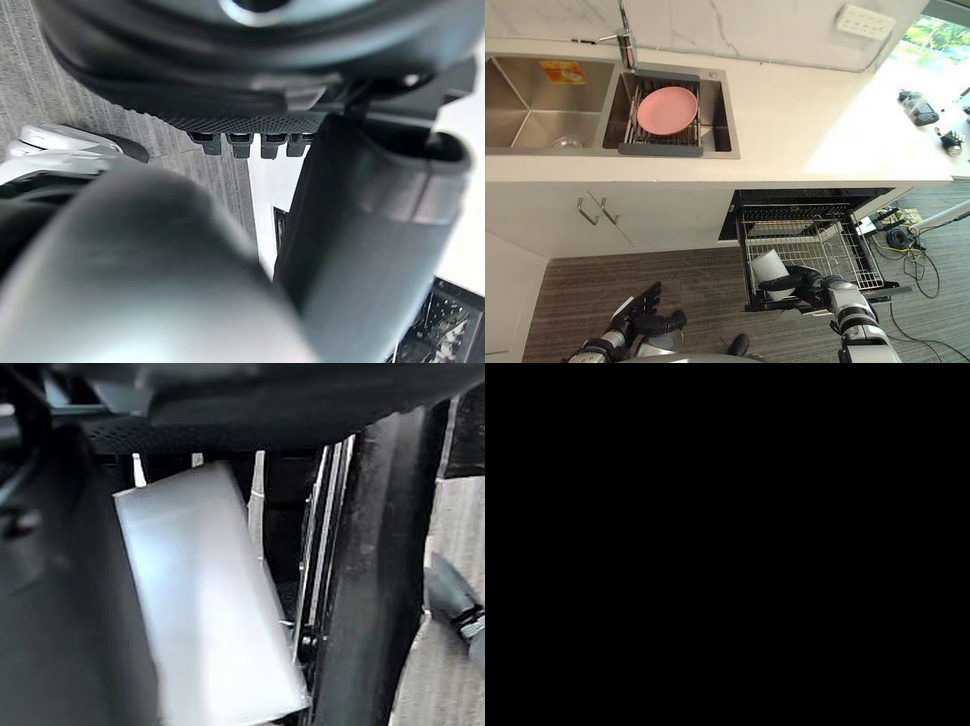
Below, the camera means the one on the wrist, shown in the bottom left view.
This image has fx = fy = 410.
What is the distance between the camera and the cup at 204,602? 10.6 centimeters
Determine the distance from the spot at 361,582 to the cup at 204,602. 4.5 centimeters
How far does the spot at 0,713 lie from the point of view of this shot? 5.0 centimeters
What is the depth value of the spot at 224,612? 10.6 centimeters
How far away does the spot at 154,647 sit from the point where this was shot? 10.0 centimeters
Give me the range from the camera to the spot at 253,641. 10.6 centimeters
